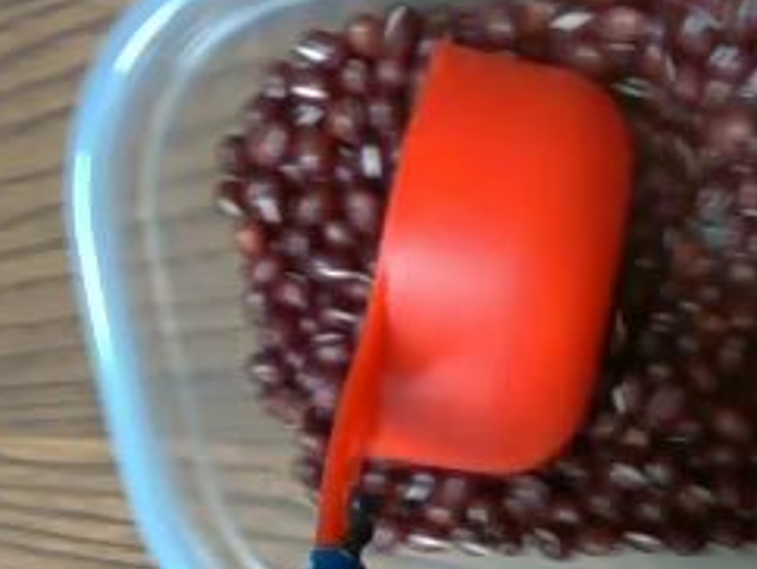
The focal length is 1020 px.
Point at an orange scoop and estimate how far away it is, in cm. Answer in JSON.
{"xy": [502, 239], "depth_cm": 13.5}
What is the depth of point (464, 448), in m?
0.14
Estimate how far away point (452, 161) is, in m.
0.14
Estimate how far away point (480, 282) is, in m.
0.14
